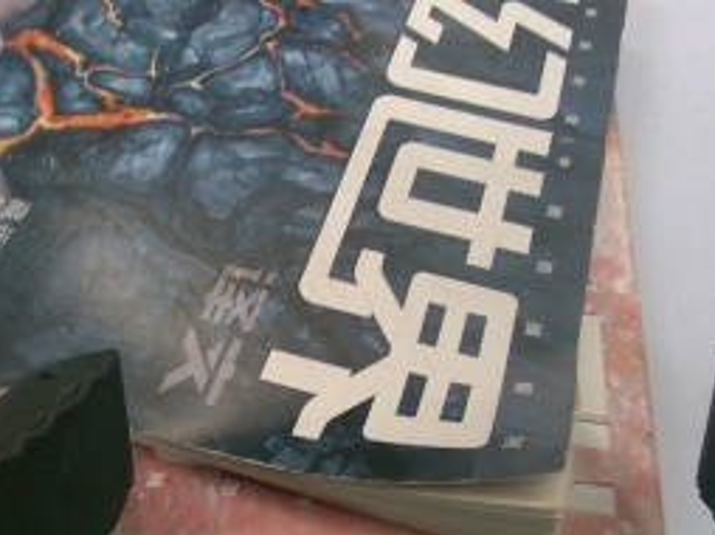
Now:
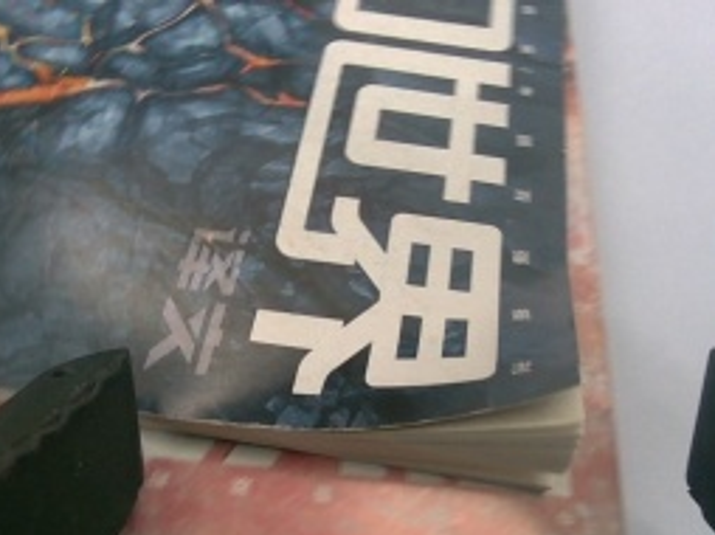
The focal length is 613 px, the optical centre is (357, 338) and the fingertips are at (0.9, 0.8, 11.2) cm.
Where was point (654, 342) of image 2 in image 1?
[690, 366]
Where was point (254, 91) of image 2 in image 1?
[300, 138]
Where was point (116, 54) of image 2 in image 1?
[177, 90]
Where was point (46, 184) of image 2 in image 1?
[95, 206]
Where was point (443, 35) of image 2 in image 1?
[490, 99]
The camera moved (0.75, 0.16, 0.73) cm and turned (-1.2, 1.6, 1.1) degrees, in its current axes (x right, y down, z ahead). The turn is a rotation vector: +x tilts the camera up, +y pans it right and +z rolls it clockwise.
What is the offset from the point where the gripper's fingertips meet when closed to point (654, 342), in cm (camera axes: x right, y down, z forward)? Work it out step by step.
Same point in image 1: (690, 366)
Lens distortion: small, but there's too little parallax to triangulate reliably
Depth: about 14.3 cm
Right of the camera = (x - centre x) * depth / focal length = (654 - 357) * 14.3 / 613 = 6.9 cm
Down from the camera = (y - centre y) * depth / focal length = (342 - 338) * 14.3 / 613 = 0.1 cm
From the fingertips = (right, down, depth) - fingertips = (6.9, 0.1, 14.3) - (0.9, 0.8, 11.2) = (6.0, -0.7, 3.1) cm
If I closed now, would that point be between the fingertips? no
